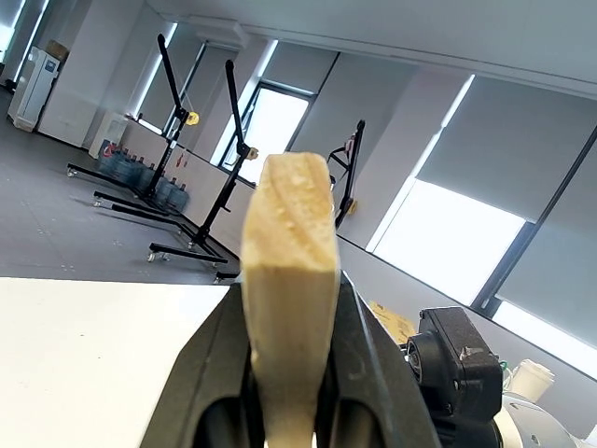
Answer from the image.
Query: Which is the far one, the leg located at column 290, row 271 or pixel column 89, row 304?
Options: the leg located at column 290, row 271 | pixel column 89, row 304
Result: pixel column 89, row 304
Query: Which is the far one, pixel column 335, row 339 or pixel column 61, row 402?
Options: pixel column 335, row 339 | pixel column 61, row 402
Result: pixel column 61, row 402
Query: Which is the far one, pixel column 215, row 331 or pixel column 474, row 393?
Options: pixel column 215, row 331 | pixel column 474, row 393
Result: pixel column 474, row 393
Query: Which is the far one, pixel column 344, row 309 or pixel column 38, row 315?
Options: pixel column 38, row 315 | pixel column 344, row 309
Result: pixel column 38, row 315
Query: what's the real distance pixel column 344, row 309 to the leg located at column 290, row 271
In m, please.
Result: 0.024 m.
